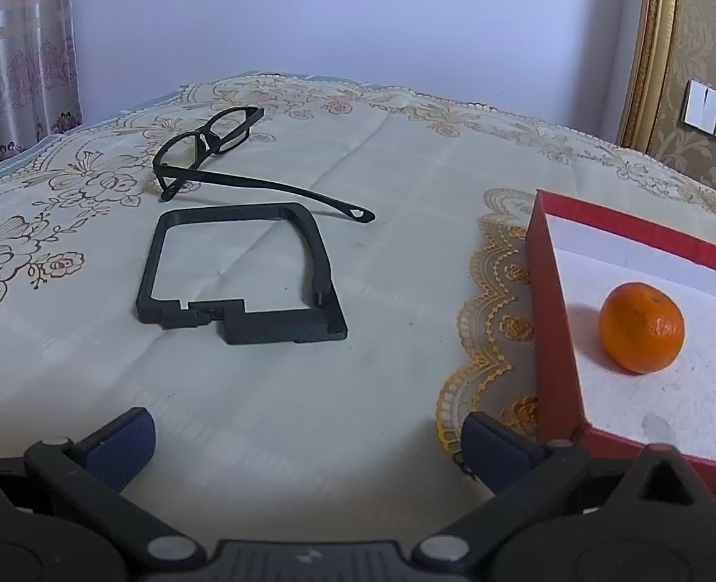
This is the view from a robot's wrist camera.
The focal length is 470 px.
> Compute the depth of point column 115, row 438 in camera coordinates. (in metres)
Estimated at 0.103 m.
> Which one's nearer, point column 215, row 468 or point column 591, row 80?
Point column 215, row 468 is nearer the lens.
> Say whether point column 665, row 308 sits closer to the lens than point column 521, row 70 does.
Yes.
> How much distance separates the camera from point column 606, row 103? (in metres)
About 0.777 m.
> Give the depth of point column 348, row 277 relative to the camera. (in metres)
Roughly 0.232 m from the viewpoint.
